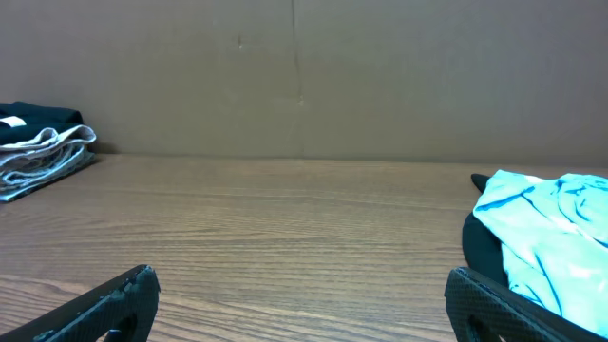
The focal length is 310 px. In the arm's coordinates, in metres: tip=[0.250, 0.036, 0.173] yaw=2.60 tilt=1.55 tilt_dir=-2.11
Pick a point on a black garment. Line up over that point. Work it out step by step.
Black garment: at (482, 250)
Spot straight below the gripper: below the picture
Offset right in the picture: about 0.202 m
Offset up in the picture: about 0.211 m
Picture right, in the arm's axes = (cos(yaw), sin(yaw)) = (cos(2.60), sin(2.60)) = (-0.857, 0.516)
Picture up, in the arm's axes = (-sin(yaw), cos(yaw)) = (-0.516, -0.857)
Move = offset right * picture right + offset up * picture up = 0.202 * (-0.857, 0.516) + 0.211 * (-0.516, -0.857) = (-0.282, -0.077) m
Target = tip + move = (0.250, 0.036) + (-0.282, -0.077) = (-0.032, -0.041) m
Distance to move = sqrt((-0.282)^2 + (-0.077)^2) = 0.292 m
Lined up to begin with (within 0.02 m)? 0.292 >= 0.02, so no
